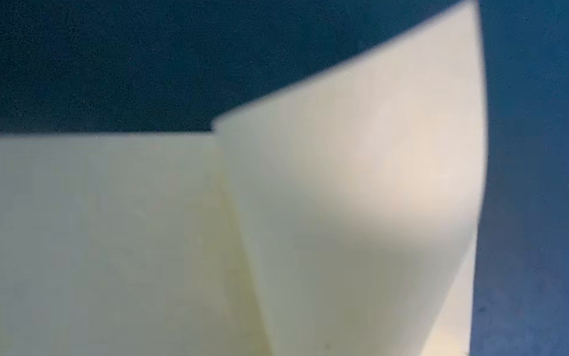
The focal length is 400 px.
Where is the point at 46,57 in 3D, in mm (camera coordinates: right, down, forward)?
(-29, -13, 63)

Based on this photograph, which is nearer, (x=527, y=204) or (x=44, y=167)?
(x=44, y=167)

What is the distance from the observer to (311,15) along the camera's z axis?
0.069 m

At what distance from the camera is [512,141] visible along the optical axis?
0.084 metres

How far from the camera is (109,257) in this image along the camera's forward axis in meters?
0.070

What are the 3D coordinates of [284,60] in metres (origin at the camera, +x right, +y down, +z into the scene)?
(0.001, -0.017, 0.069)

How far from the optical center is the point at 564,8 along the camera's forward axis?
8.4cm

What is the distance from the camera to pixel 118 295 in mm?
71

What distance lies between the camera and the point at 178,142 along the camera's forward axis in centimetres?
6.9

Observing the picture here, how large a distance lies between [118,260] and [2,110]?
2.3cm

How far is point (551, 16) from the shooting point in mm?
83

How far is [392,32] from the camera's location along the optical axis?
0.072 metres

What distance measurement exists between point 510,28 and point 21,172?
88mm

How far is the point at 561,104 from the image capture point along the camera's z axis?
0.288 feet

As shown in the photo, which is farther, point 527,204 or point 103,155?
point 527,204

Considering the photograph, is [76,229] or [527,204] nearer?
[76,229]

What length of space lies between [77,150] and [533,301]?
10.8 centimetres

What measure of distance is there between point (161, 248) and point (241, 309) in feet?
0.059

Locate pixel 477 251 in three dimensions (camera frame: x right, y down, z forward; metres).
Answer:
(0.047, 0.016, 0.088)

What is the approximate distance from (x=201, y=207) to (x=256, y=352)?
29mm
